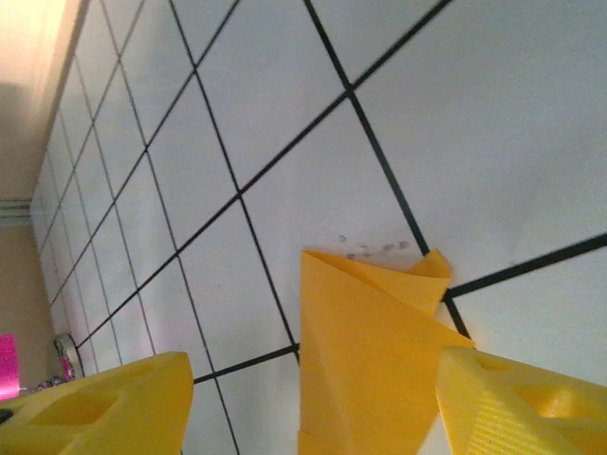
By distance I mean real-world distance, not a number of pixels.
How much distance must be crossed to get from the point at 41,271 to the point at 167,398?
822 mm

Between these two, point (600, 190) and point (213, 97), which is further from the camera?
point (213, 97)

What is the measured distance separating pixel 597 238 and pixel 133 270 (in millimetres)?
369

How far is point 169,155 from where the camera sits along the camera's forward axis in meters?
0.30

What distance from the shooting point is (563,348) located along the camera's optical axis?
12.2cm

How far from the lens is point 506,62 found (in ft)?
0.42

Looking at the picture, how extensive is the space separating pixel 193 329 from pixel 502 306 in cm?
23.2

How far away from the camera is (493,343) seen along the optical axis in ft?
0.45

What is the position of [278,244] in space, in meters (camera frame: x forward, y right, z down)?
(0.217, -0.014, 0.007)

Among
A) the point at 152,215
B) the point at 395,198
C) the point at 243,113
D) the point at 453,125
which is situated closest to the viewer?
the point at 453,125

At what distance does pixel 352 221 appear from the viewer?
7.03 inches

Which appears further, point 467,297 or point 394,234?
point 394,234

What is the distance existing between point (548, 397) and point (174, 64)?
29.9 cm

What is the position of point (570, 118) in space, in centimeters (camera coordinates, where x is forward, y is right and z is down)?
(11.6, 8.4, -3.5)

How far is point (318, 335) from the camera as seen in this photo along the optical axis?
0.20m

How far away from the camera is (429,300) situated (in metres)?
0.15

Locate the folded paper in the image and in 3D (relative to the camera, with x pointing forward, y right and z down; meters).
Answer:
(370, 370), at (0.178, 0.032, 0.066)

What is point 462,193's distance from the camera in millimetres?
141
